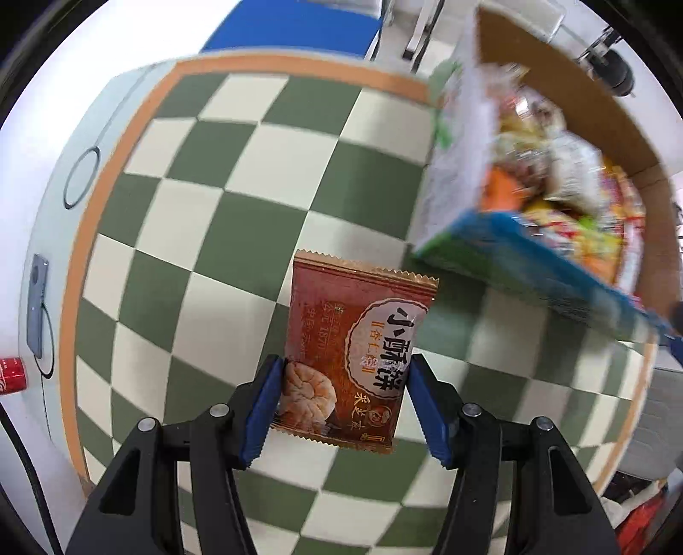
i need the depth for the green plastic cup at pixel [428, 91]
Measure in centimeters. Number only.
can't see any green plastic cup
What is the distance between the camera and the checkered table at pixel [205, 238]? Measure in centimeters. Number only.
19.0
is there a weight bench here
no
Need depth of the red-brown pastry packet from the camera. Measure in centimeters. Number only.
10.9
